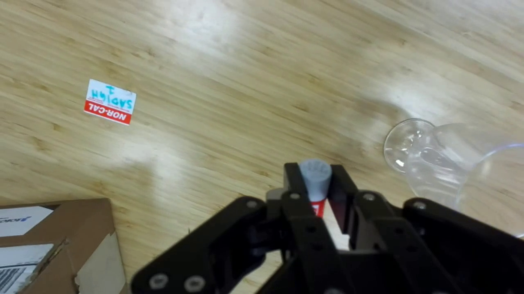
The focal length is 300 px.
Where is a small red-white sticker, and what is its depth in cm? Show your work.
Pixel: (109, 102)
Endpoints: (86, 95), (133, 109)
Span in the image = √((133 − 86)² + (109 − 95)²) = 49 px
True span ≈ 5.1 cm
Distance = focal length × true span / span in the image = 300 × 5.1 / 49 = 31.2 cm
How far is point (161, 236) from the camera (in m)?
0.379
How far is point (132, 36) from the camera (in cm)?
31.0
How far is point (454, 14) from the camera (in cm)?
31.3
